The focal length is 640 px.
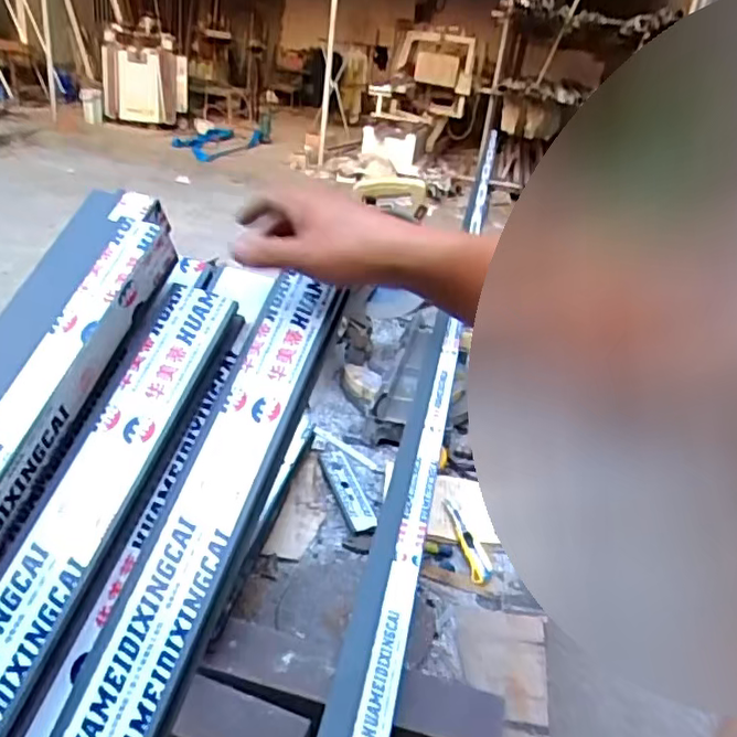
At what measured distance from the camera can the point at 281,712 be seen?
75.9 centimetres

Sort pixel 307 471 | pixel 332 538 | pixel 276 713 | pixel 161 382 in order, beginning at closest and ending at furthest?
pixel 161 382 → pixel 276 713 → pixel 332 538 → pixel 307 471

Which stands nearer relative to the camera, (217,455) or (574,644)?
(217,455)

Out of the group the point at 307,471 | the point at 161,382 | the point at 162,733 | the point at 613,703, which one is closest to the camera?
the point at 162,733

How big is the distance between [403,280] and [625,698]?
1.585 metres

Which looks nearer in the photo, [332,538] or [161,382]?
[161,382]

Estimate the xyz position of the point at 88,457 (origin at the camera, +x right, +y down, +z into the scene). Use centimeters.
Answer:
(-20.7, 6.6, 47.6)

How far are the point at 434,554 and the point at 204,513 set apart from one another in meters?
0.708

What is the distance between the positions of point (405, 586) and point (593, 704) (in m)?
1.061

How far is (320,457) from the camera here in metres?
1.295

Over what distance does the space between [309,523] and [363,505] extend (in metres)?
0.105

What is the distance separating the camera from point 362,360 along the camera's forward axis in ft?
5.023

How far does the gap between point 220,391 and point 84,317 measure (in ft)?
0.387

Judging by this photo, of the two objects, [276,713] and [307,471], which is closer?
[276,713]

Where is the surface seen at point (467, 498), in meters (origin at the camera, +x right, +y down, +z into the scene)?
(0.189, 0.248, 1.230)

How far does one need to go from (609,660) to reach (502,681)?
0.972 metres

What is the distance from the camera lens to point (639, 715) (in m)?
1.616

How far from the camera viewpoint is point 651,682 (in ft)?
5.471

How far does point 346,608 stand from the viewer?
1.001m

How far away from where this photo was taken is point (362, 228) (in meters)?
0.494

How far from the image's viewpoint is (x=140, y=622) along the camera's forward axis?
440 mm

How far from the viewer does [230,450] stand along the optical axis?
498mm

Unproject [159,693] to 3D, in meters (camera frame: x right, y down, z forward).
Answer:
(-0.136, 0.211, 0.418)
